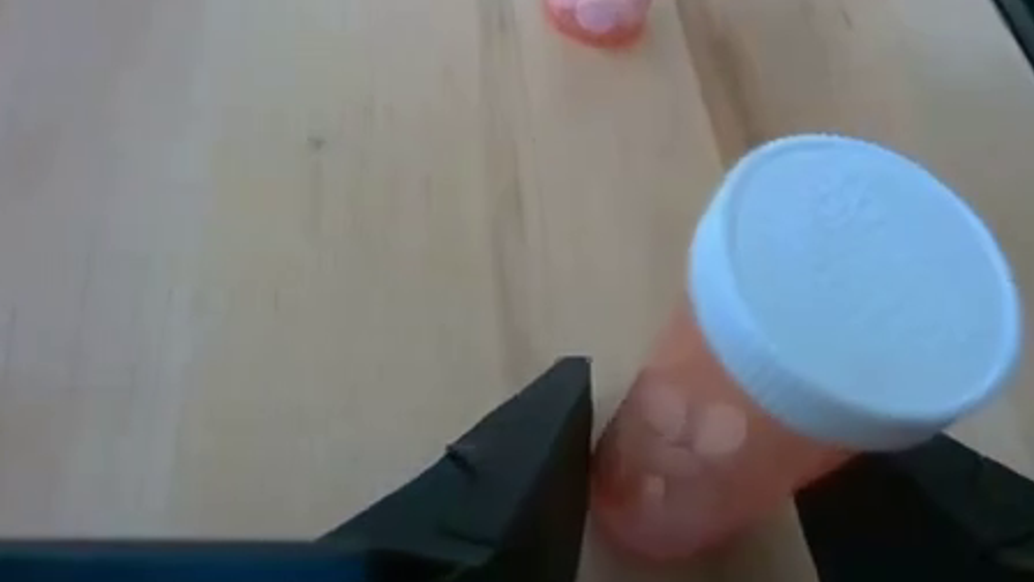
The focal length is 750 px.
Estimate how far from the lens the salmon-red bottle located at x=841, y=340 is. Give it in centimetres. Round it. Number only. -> 6
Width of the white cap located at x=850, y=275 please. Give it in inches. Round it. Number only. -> 1
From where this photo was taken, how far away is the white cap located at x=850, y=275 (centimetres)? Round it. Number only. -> 6
